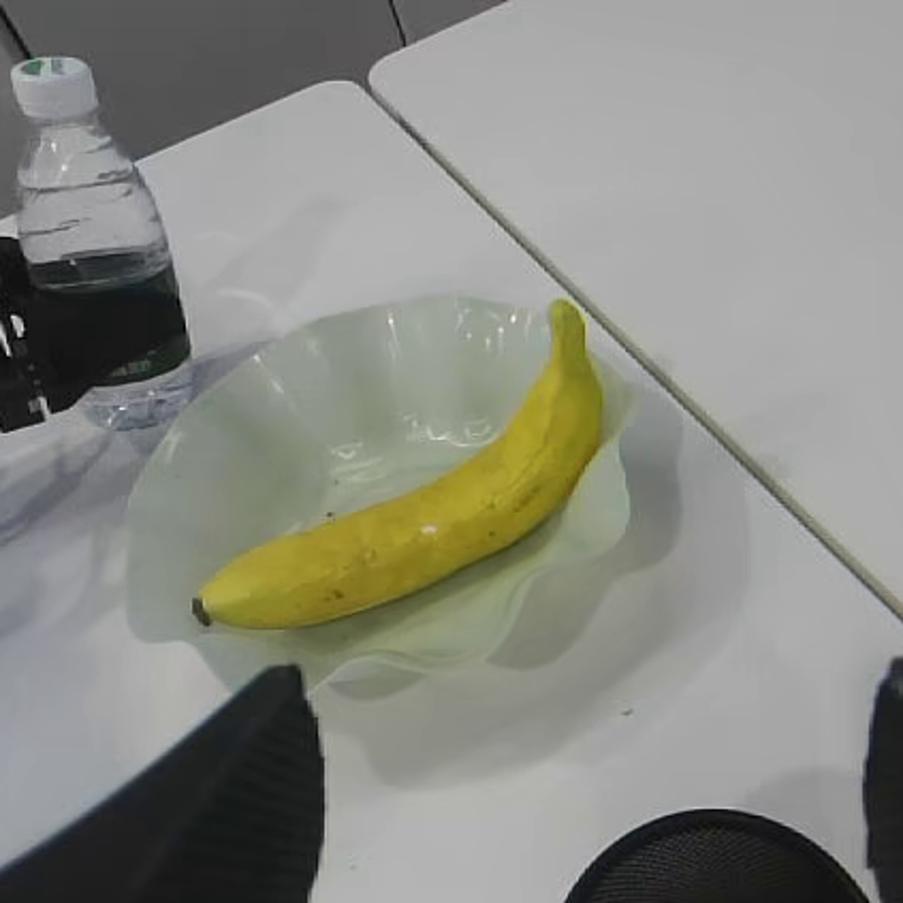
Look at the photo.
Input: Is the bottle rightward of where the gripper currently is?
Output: No.
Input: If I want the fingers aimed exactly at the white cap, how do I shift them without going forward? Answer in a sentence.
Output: In the plane at right angles to the fingers, the tool must move to align with the white cap by 217 millimeters to the left and 37 millimeters up.
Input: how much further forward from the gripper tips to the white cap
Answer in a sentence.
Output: Projected onto the approach axis, the distance from the fingertips to the white cap comes to 378 millimeters.
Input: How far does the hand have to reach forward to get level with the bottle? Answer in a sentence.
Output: For the fingertips to be even with the bottle, the arm must advance 383 millimeters.
